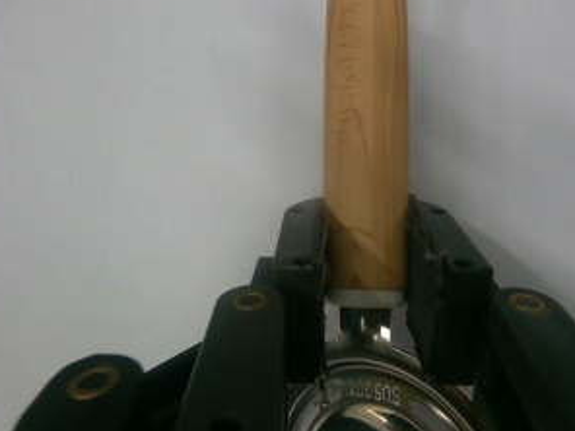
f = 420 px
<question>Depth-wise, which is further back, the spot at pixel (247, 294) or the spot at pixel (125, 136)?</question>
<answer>The spot at pixel (125, 136)</answer>
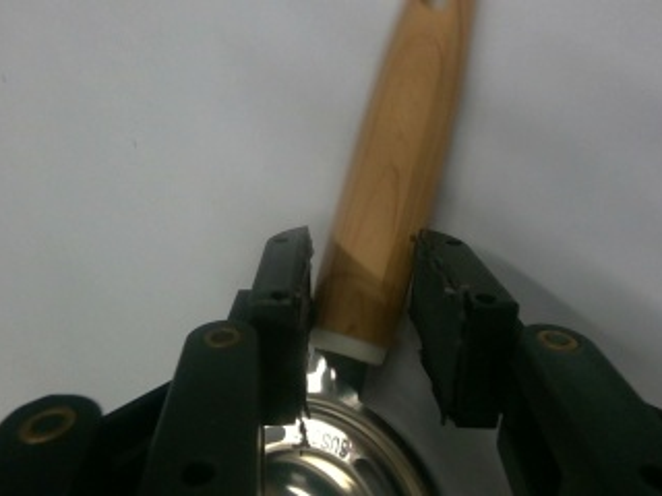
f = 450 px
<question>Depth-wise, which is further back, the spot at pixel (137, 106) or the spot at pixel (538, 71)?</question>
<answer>The spot at pixel (137, 106)</answer>
